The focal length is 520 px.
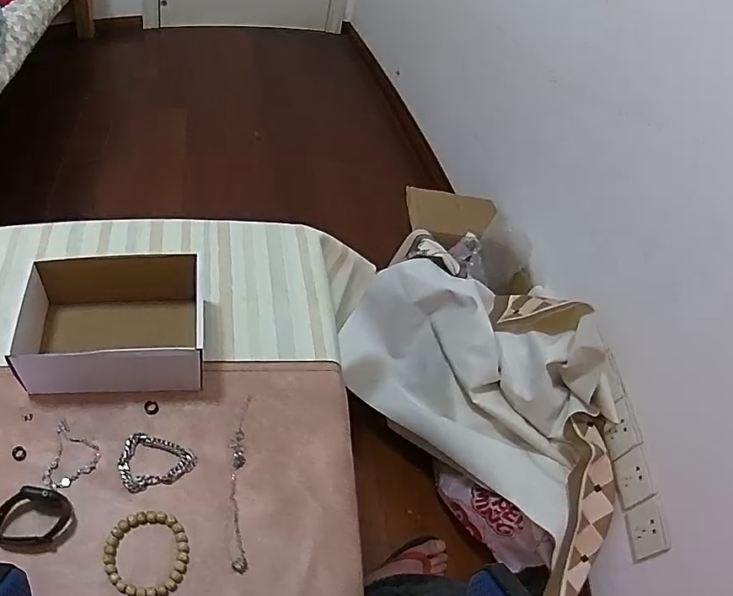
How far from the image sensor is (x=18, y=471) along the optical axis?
373mm

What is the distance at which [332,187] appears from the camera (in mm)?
1493

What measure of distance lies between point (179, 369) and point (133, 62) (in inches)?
74.82

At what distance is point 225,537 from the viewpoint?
0.393m

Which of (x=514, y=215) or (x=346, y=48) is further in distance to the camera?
(x=346, y=48)

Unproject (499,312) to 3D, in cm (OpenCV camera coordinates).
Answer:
(25.6, 1.9, 98.5)

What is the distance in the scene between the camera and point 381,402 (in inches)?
37.25

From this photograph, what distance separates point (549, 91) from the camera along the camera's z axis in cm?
101.3

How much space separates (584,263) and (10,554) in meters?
0.996

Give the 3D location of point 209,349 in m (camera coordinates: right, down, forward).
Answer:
(-0.160, 0.051, 0.512)

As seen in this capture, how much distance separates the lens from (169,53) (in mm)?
1939

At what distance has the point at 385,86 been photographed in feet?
6.397

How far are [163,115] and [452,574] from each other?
1.571 meters

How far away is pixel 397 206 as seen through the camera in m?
1.516

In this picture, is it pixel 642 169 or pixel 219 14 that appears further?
pixel 219 14

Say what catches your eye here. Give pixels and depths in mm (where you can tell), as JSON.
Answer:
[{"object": "wooden bead bracelet", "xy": [147, 549]}, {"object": "silver chain bracelet", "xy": [156, 461]}, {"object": "thin silver necklace", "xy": [236, 495]}, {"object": "black wristband", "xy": [33, 516], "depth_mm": 351}, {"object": "empty open cardboard box", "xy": [109, 326], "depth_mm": 498}, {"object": "carton", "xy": [450, 214], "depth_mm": 1161}]

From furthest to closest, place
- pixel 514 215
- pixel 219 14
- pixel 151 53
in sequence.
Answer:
pixel 219 14
pixel 151 53
pixel 514 215

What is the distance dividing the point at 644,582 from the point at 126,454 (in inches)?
32.21
